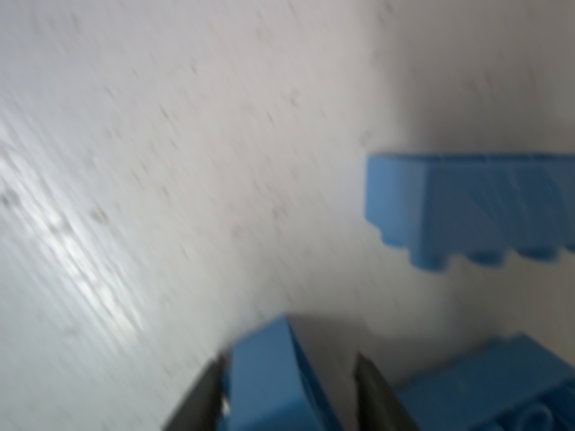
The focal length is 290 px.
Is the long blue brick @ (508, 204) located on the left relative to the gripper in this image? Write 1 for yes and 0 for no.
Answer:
0
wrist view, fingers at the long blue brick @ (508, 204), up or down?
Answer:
Up
